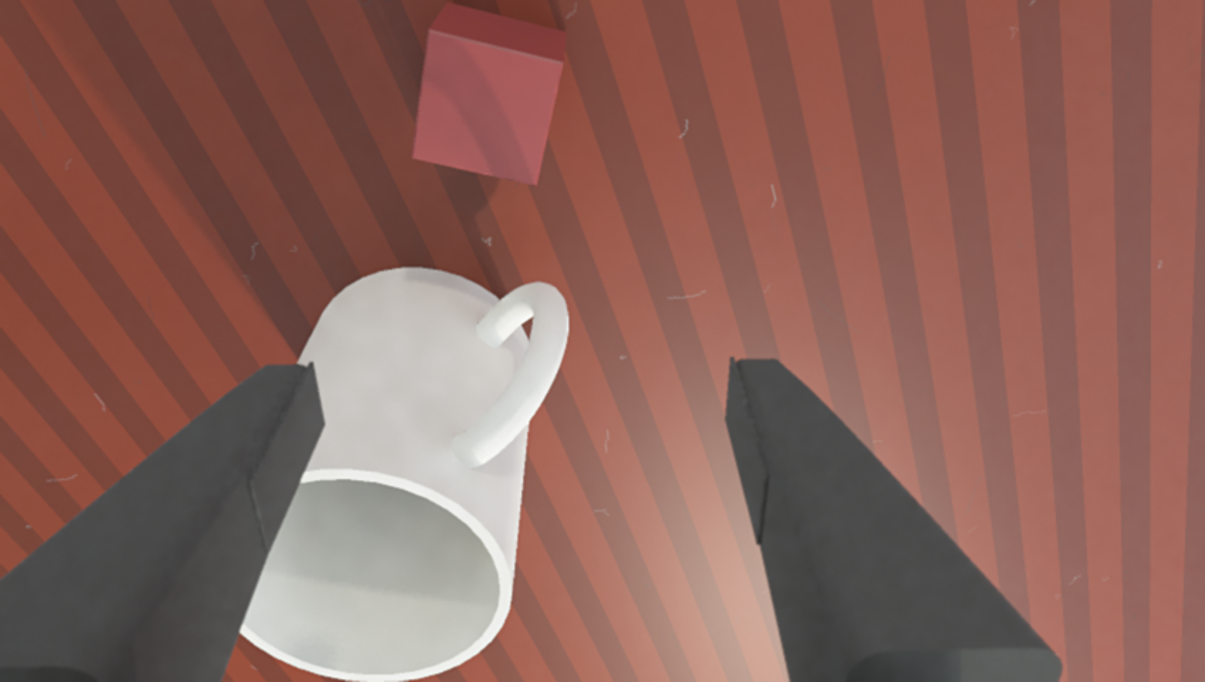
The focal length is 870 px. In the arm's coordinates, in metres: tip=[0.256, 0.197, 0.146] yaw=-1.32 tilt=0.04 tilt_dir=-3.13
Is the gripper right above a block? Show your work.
Block: pixel (488, 93)
Where the gripper would land: (555, 109)
Gap right in the image: about -0.016 m
Gap up in the image: about 0.014 m
Image right, in the arm's axes = (cos(yaw), sin(yaw)) = (cos(-1.32), sin(-1.32)) = (0.248, -0.969)
Image up, in the arm's axes = (-sin(yaw), cos(yaw)) = (0.969, 0.248)
Move = gap right * image right + gap up * image up = -0.016 * (0.248, -0.969) + 0.014 * (0.969, 0.248) = (0.010, 0.019) m
Target = tip + move = (0.256, 0.197) + (0.010, 0.019) = (0.266, 0.216) m
Distance to move = sqrt(0.010^2 + 0.019^2) = 0.021 m
Lined up (within 0.02 m)? 0.021 >= 0.02, so no
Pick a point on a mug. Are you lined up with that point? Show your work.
Mug: pixel (405, 426)
Where the gripper would land: (555, 109)
Gap right in the image: about -0.037 m
Gap up in the image: about -0.058 m
Image right, in the arm's axes = (cos(yaw), sin(yaw)) = (cos(-1.32), sin(-1.32)) = (0.248, -0.969)
Image up, in the arm's axes = (-sin(yaw), cos(yaw)) = (0.969, 0.248)
Move = gap right * image right + gap up * image up = -0.037 * (0.248, -0.969) + (-0.058) * (0.969, 0.248) = (-0.065, 0.021) m
Target = tip + move = (0.256, 0.197) + (-0.065, 0.021) = (0.191, 0.218) m
Distance to move = sqrt((-0.065)^2 + 0.021^2) = 0.068 m
Lined up (within 0.02 m)? 0.068 >= 0.02, so no
